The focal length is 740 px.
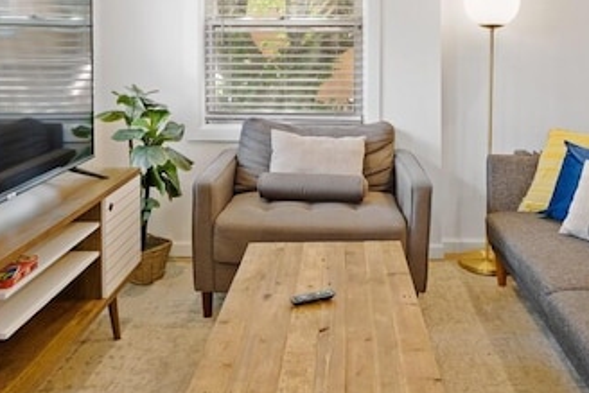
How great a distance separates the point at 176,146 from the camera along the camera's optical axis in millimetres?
4554

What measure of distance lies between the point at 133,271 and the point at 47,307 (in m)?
0.88

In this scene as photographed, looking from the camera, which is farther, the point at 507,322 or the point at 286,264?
the point at 507,322

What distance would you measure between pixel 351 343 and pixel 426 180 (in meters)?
1.62

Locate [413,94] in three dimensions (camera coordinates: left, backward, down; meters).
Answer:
(-0.71, -4.34, -0.61)

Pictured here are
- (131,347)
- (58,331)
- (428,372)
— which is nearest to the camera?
(428,372)

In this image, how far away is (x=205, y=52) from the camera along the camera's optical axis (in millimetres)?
4437

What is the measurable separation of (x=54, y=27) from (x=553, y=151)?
2.43 meters

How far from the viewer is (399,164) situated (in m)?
3.88

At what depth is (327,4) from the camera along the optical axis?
437 cm

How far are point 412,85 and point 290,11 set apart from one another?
0.84 m

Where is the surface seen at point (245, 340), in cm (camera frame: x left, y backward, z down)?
(13, -199, 38)

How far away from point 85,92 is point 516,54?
255 cm

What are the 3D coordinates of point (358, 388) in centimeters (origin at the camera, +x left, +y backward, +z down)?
(-14, -168, 43)

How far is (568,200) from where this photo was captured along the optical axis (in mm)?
3416

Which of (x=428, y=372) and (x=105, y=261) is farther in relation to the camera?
(x=105, y=261)

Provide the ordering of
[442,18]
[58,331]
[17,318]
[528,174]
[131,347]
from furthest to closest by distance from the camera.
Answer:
[442,18] > [528,174] > [131,347] > [58,331] > [17,318]

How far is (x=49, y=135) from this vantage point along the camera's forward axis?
2.96 metres

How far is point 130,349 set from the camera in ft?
10.3

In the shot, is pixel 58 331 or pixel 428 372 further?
pixel 58 331

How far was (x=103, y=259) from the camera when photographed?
9.99 feet

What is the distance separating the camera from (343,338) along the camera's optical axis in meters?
1.99

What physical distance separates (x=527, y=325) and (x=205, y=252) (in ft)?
4.86
